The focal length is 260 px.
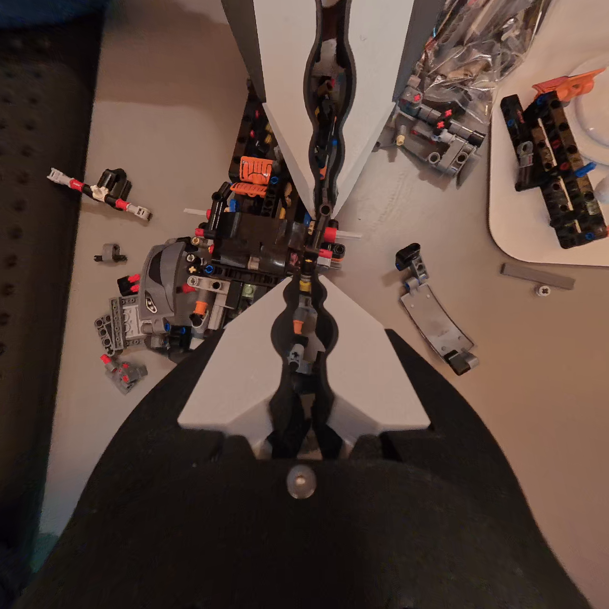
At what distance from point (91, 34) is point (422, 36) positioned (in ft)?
0.938

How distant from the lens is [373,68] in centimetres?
11.2

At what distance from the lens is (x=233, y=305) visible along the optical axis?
0.158m

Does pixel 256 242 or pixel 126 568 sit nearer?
pixel 126 568

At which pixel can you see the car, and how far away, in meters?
(253,243), 0.153 meters

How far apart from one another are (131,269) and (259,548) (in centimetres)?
22.4

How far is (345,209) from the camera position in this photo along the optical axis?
200mm

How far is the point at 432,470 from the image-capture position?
0.055 metres

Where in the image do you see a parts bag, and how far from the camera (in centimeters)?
(461, 59), 17.6 centimeters

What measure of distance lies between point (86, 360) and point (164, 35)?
0.930 feet

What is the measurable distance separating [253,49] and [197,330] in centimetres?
14.7

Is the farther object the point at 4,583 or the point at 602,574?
the point at 602,574

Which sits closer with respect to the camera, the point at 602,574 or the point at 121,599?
the point at 121,599

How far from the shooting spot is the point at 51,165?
200 mm

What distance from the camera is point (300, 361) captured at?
17.0cm

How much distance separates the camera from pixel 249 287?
0.159 m

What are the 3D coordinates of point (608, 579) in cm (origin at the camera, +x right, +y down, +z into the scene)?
(20.0, 18.1, 16.8)

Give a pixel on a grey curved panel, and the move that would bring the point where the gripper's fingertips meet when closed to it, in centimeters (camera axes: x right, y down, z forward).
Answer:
[435, 326], offset (9.5, 3.1, 3.4)

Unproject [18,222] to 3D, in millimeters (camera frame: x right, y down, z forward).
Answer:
(-217, -62, 193)

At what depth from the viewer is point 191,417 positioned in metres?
0.064
